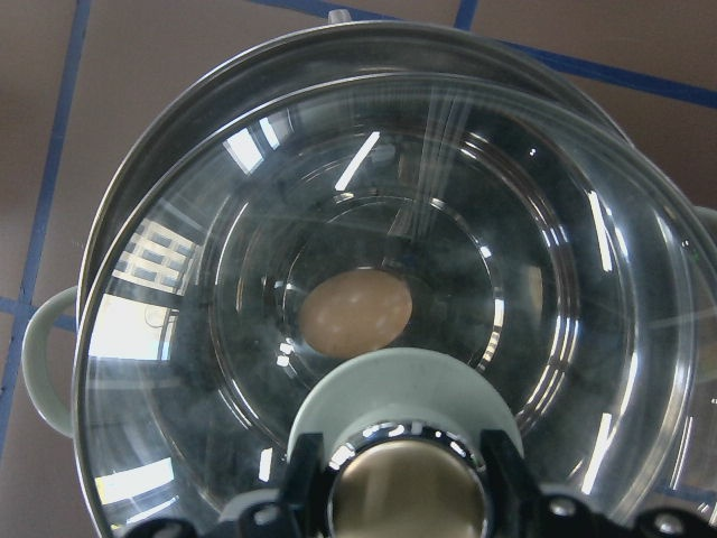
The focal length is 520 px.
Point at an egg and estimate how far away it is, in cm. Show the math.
Position in the image: (356, 311)
Edge pixels: (301, 330), (411, 294)
Span in pixels = √((411 − 301)² + (330 − 294)²) = 116 px
True span ≈ 5.5 cm
Distance from the camera = focal length × true span / span in pixels = 520 × 5.5 / 116 = 24.7 cm
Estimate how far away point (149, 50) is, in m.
0.34
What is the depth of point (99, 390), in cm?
19.5
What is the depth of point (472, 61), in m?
0.20
